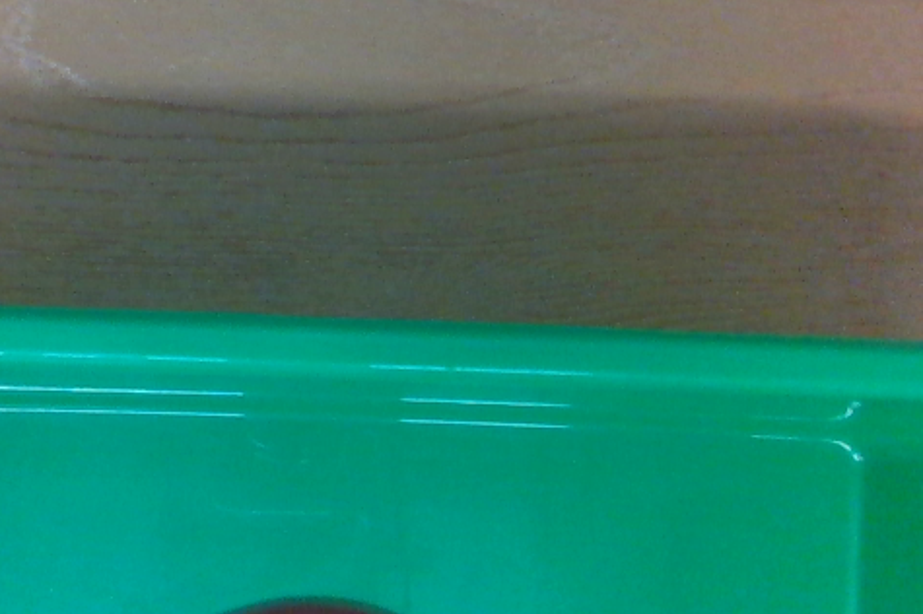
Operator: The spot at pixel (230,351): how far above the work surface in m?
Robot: Its height is 0.126 m.
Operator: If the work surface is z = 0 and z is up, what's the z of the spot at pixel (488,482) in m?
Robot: It's 0.000 m up.
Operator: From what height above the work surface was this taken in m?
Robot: The camera is at 0.389 m.
